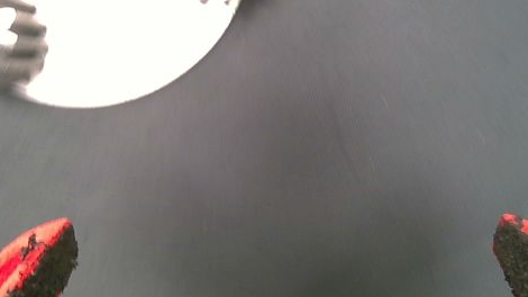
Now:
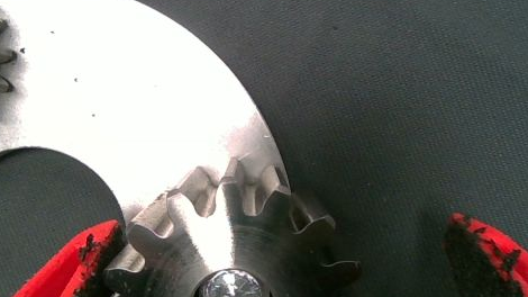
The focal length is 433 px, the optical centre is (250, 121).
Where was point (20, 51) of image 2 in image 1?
out of view
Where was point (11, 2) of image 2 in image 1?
out of view
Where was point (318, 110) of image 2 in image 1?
out of view
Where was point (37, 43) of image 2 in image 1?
out of view
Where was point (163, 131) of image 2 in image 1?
out of view
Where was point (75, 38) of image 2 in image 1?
out of view
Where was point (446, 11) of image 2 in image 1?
out of view
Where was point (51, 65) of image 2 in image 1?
out of view
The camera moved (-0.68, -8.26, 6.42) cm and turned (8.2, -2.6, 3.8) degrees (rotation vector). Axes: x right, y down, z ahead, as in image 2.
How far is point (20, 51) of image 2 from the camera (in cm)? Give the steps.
Match in image 1: out of view, so can't triangulate
Depth ≈ 11.2 cm
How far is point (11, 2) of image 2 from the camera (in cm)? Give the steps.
Match in image 1: out of view, so can't triangulate
Depth ≈ 11.2 cm
